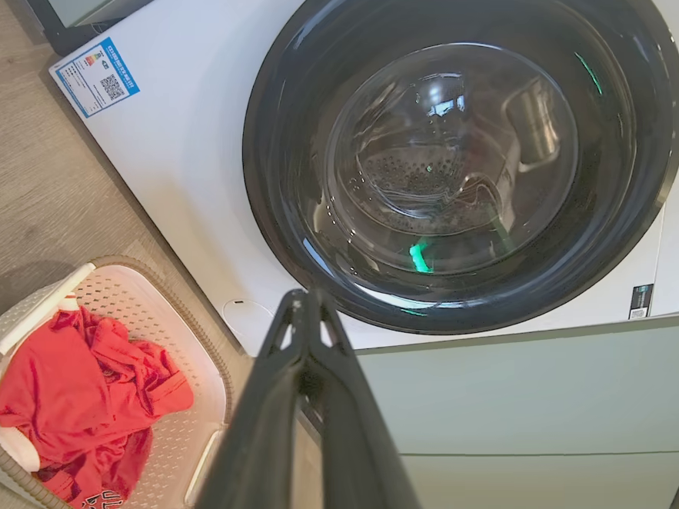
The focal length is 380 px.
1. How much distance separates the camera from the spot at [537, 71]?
About 0.392 meters.
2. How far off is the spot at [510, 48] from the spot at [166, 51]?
About 0.380 meters.
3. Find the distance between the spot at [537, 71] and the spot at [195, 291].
About 0.622 meters.
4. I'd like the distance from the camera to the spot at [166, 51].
About 0.430 meters.
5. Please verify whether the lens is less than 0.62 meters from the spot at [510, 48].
Yes.
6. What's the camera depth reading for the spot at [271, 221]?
About 0.512 meters.
